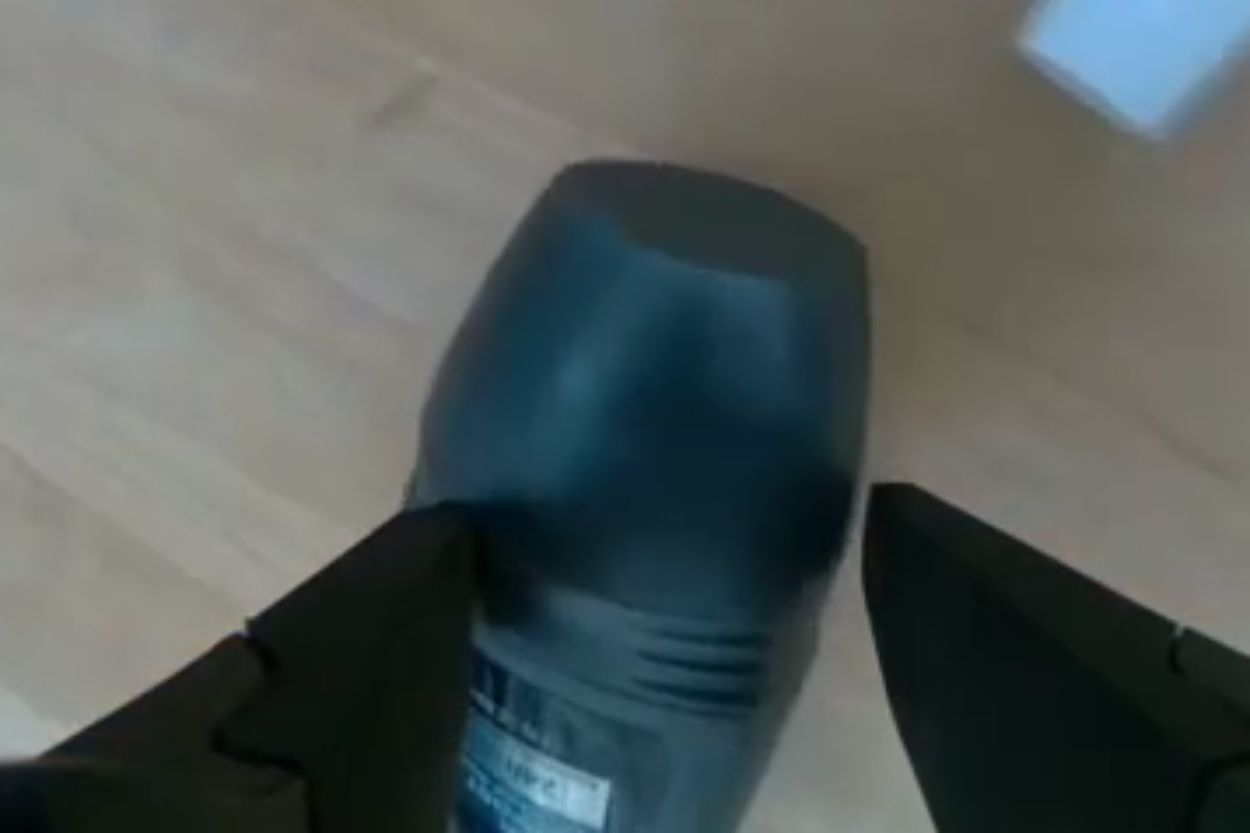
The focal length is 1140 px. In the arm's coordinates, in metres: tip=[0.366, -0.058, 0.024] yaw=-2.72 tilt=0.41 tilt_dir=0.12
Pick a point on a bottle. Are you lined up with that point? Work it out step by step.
Bottle: at (635, 442)
Going straight down, the gripper lands at: (664, 524)
Error right in the image ≈ 0.000 m
Error up in the image ≈ 0.011 m
Image right, in the arm's axes = (cos(yaw), sin(yaw)) = (cos(-2.72), sin(-2.72)) = (-0.912, -0.409)
Image up, in the arm's axes = (-sin(yaw), cos(yaw)) = (0.409, -0.912)
Move = error right · image right + error up · image up = 0.000 · (-0.912, -0.409) + 0.011 · (0.409, -0.912) = (0.004, -0.010) m
Target = tip + move = (0.366, -0.058) + (0.004, -0.010) = (0.370, -0.068) m
Distance to move = √(0.004² + (-0.010)²) = 0.011 m
Lined up (within 0.02 m)? 0.011 < 0.02, so yes
